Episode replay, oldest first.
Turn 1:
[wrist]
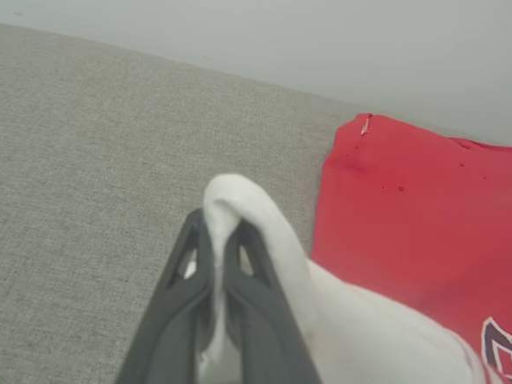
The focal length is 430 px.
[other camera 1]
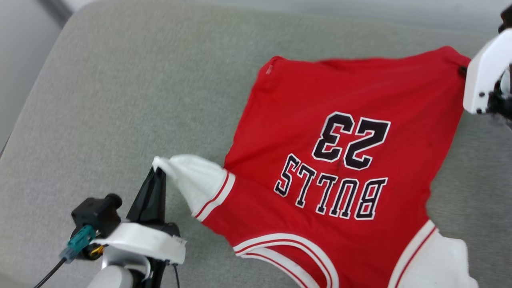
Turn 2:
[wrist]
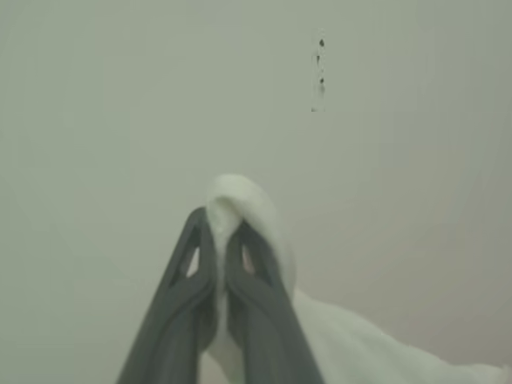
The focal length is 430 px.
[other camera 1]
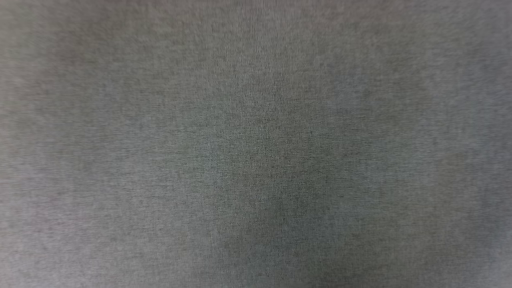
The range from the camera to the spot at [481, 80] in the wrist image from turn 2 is 429 mm.
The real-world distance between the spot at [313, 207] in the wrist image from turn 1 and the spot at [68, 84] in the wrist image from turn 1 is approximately 228 mm.
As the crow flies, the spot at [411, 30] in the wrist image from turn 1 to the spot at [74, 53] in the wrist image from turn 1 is 433 mm.
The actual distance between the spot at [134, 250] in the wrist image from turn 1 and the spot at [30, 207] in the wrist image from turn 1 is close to 66 mm.
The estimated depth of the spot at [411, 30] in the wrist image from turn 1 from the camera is 584 mm.
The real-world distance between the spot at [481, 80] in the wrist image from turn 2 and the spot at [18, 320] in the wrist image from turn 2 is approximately 454 mm.
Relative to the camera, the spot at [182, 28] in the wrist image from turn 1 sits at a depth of 606 mm.
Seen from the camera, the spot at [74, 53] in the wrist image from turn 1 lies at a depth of 405 mm.
